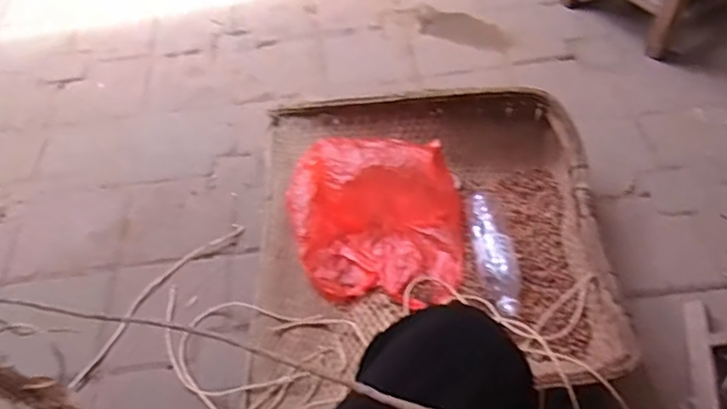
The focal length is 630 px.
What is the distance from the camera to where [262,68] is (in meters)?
1.495

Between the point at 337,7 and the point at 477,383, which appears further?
the point at 337,7

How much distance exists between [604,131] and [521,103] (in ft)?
0.710

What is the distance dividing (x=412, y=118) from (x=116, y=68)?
2.533 ft

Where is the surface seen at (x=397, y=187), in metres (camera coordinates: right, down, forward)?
(0.059, -0.028, 1.081)

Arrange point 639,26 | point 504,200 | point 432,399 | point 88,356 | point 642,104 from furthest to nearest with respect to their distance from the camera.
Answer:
point 639,26, point 642,104, point 504,200, point 88,356, point 432,399

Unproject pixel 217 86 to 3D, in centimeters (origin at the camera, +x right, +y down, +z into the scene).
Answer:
(-33.2, -26.8, 144.6)

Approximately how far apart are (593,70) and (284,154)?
70.9 cm

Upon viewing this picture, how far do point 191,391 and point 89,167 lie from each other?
59.7cm

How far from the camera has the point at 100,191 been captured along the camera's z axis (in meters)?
1.296

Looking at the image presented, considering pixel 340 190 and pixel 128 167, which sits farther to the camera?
pixel 128 167

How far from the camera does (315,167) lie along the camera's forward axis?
1.103 m

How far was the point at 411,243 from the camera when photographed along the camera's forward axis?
1.082 meters

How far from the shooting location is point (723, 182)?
1.170 meters

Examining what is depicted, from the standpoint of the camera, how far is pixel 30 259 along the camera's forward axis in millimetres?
1239

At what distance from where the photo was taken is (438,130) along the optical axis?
3.922ft

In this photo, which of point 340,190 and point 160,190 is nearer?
point 340,190

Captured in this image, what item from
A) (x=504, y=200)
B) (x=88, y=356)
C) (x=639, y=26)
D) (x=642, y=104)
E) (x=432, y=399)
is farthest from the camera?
(x=639, y=26)

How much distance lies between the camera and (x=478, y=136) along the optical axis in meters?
1.193

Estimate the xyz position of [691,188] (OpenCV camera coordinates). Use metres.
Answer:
(0.604, -0.029, 1.169)

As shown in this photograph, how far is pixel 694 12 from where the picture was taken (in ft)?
5.009

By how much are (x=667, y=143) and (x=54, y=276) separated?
114.9 centimetres

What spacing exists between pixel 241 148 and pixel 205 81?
20.6 centimetres
